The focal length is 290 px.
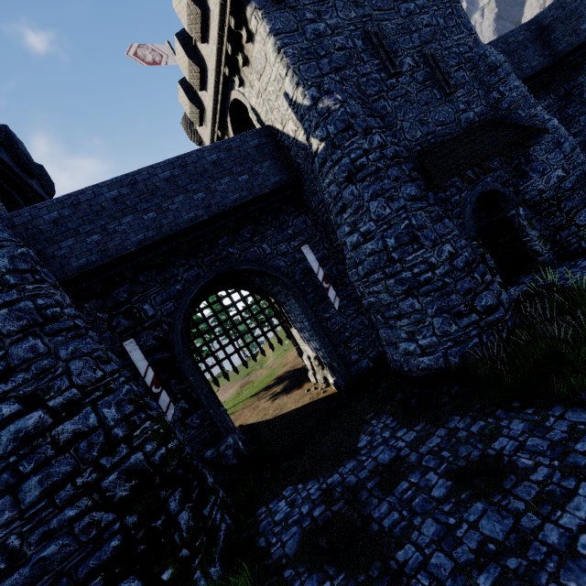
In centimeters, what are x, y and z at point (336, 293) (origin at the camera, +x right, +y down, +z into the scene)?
(186, 2, 1255)

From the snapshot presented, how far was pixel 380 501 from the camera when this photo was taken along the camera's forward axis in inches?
239

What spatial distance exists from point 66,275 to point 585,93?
2567cm

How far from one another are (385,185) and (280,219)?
4442 mm

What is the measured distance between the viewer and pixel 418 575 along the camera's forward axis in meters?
4.46

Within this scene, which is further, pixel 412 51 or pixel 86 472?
pixel 412 51

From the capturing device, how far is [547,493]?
4.55 metres

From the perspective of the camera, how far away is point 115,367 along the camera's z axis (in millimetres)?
7223

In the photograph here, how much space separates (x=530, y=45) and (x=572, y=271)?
13241 millimetres

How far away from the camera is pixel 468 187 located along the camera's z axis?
11.3 m

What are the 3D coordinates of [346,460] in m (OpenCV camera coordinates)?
(1.44, 4.49, 7.88)

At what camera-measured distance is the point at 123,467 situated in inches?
241

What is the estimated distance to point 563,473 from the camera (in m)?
4.70

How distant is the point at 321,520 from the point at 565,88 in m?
23.5

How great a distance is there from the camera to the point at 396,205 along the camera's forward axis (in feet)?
29.8

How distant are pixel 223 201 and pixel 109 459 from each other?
339 inches

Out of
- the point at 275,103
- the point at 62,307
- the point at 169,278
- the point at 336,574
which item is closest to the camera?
the point at 336,574

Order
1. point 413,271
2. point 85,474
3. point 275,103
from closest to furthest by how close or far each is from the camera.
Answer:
1. point 85,474
2. point 413,271
3. point 275,103

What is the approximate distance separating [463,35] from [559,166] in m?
6.89

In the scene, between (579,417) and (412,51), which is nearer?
(579,417)

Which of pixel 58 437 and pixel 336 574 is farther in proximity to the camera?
pixel 58 437

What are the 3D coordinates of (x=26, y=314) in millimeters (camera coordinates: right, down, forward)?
(-5857, 472, 6430)

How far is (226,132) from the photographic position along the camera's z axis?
1593 cm
